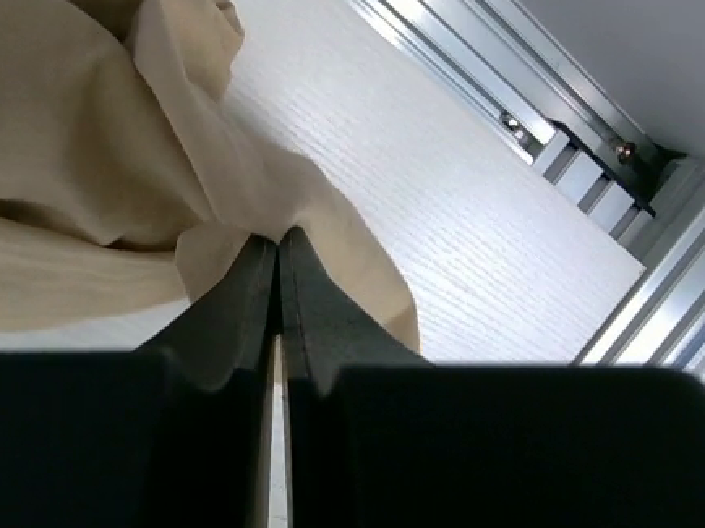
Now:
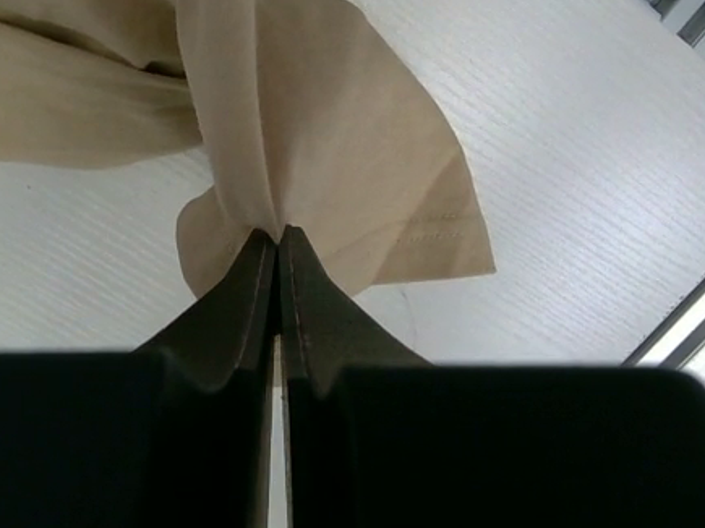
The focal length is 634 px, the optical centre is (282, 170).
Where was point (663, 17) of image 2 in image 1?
[533, 160]
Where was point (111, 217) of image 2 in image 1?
hidden
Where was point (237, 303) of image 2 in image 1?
on the gripper
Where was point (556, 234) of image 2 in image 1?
[455, 346]
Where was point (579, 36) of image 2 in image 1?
[475, 183]
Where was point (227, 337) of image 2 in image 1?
on the gripper
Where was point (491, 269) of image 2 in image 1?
hidden
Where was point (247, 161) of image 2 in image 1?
hidden
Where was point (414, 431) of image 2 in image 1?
on the gripper
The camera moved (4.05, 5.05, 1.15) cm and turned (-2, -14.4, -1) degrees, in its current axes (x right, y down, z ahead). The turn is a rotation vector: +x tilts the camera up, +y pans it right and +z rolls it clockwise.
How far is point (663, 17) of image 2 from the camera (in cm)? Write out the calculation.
Same point in image 1: (533, 160)
Lens distortion: small
With the camera's turn undone = (533, 160) rotated by (2, 14.4, 1) degrees = (743, 141)
Disparity in y = 141 - 17 = 124 px
Pixels from centre = 141 - 170 = -29 px
Depth = (focal length × move down - pixels from centre × move ahead) / disparity = (634 × 5.05 - (-29) × 1.15) / 124 = (3201.7 - (-33.35)) / 124 = 3235.05 / 124 = 26.1 cm
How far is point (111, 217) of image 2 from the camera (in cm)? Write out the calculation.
Same point in image 1: hidden, so can't triangulate
Depth by eye ≈ 25.8 cm
